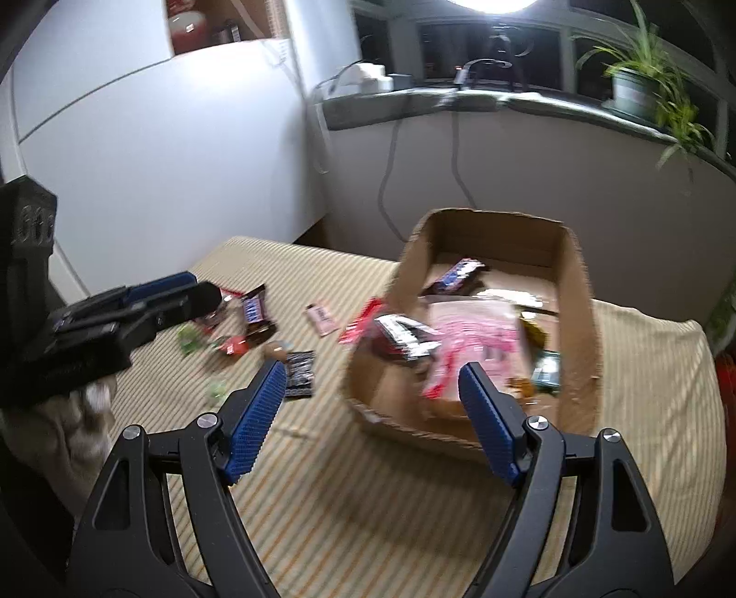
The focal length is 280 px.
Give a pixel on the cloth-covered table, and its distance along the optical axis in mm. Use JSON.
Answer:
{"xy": [368, 506], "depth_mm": 161}

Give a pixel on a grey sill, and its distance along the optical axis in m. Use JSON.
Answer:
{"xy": [506, 99], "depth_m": 0.384}

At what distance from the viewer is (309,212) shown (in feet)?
2.420

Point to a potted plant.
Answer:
(639, 87)

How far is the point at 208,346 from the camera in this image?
303 millimetres

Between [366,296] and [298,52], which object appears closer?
[366,296]

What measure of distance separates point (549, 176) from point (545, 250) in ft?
0.866

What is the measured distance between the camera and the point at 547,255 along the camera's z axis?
0.975ft

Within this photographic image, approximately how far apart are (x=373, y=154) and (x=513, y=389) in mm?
582

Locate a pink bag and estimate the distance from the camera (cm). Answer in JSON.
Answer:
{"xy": [478, 340], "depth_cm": 19.6}

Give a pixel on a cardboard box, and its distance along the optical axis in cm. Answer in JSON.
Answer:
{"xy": [573, 294], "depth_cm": 22.2}

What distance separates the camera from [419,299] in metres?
0.304

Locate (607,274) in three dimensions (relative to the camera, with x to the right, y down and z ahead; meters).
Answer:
(0.542, -0.037, 0.479)

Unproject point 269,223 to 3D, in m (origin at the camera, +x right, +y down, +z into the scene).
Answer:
(-0.239, -0.160, 0.631)

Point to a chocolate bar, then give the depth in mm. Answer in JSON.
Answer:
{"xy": [455, 273], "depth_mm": 292}

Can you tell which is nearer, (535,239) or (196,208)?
(535,239)

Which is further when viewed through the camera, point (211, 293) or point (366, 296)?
point (366, 296)

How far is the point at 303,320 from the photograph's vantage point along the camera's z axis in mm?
313

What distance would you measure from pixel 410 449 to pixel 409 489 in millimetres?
33

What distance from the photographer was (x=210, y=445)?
0.205 feet

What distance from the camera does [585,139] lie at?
35.1cm

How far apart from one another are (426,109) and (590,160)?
34.1 centimetres

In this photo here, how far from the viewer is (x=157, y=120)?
31.7 centimetres
